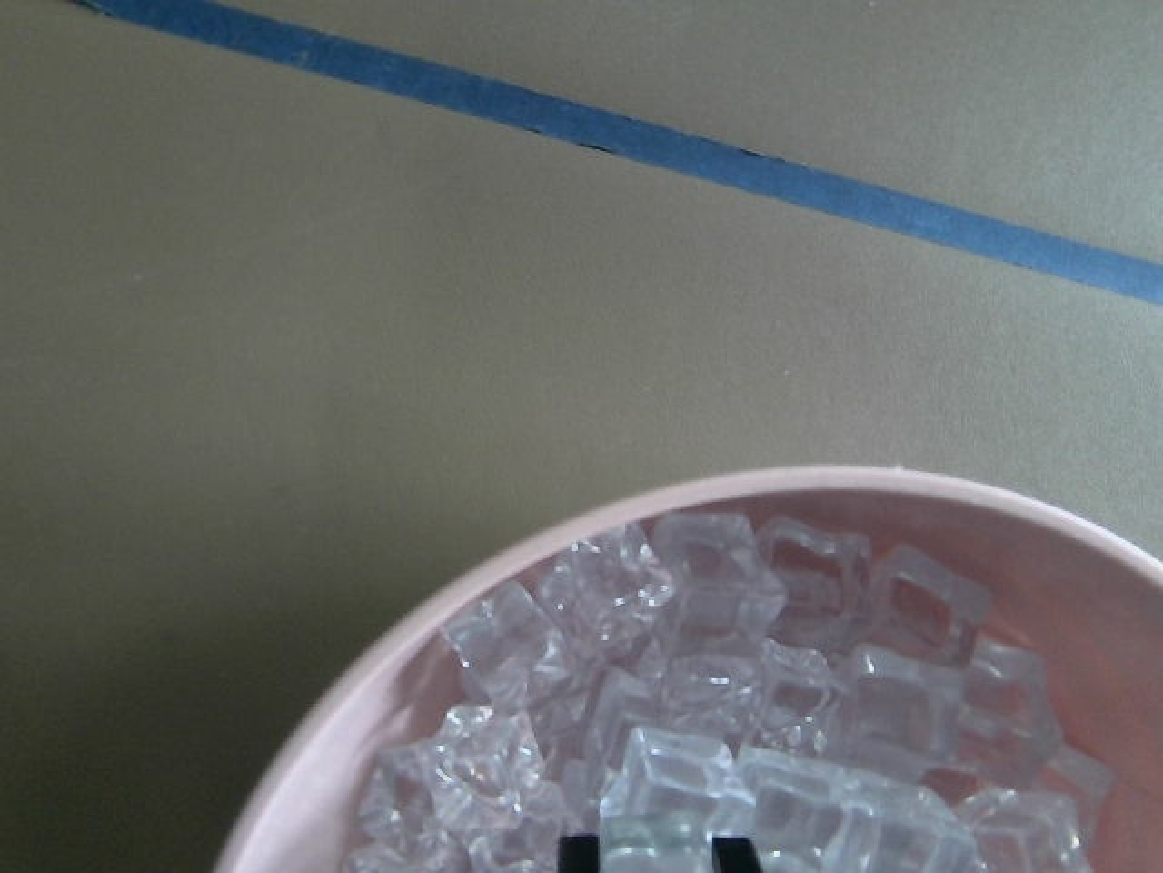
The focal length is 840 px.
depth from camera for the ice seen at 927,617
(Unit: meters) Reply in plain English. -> The camera is separated from the ice seen at 927,617 by 0.181 meters.
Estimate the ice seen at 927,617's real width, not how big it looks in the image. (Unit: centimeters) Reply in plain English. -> Edge to edge, the ice seen at 927,617 spans 2.4 centimeters.
